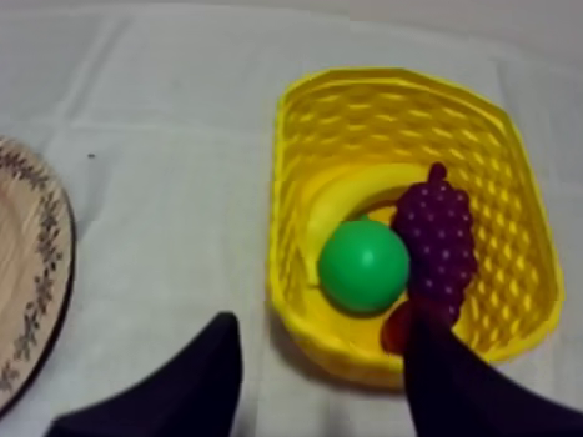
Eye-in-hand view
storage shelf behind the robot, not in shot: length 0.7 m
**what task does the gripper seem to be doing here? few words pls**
picking or placing toy fruit

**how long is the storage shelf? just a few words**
0.7 m

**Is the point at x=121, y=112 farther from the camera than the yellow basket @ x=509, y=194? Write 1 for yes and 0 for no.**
1

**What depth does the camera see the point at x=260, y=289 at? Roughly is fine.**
36cm

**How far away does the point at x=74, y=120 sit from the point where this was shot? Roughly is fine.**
43cm

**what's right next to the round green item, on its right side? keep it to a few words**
a bunch of purple grapes

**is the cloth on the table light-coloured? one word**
yes

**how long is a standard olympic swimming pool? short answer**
50 metres

